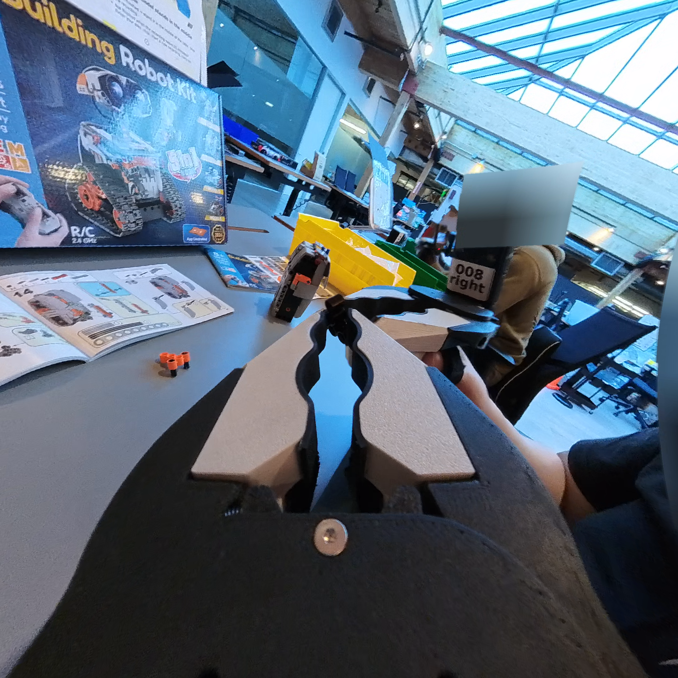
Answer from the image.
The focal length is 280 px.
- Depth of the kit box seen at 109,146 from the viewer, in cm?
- ~32.2 cm
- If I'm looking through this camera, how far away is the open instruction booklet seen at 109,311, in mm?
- ~279 mm
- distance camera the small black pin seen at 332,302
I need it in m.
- ~0.143 m
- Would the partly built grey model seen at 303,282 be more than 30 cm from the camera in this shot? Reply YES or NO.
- YES
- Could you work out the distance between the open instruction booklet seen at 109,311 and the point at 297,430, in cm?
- ~30.0 cm
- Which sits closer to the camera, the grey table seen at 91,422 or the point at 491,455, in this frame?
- the point at 491,455
